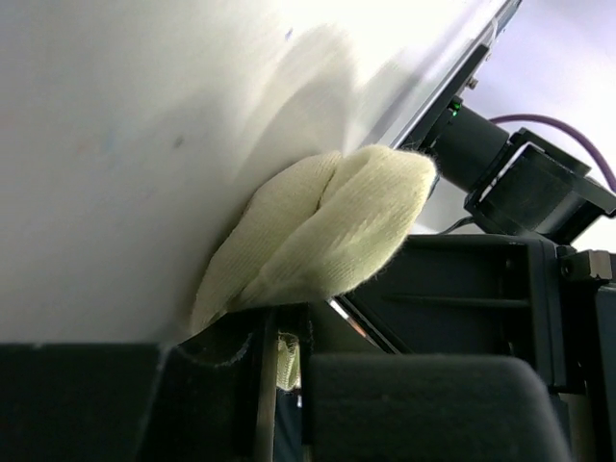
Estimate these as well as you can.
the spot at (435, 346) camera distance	131 mm
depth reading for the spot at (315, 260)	86 mm
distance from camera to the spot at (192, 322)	106 mm
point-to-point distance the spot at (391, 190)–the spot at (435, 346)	70 mm
